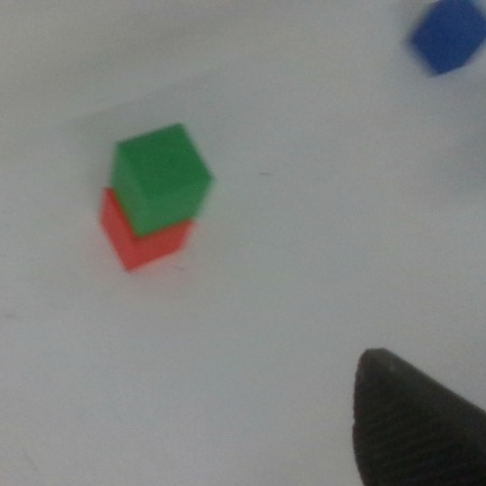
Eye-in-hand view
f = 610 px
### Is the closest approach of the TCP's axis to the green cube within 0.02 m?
no

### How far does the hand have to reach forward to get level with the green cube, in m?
0.28 m

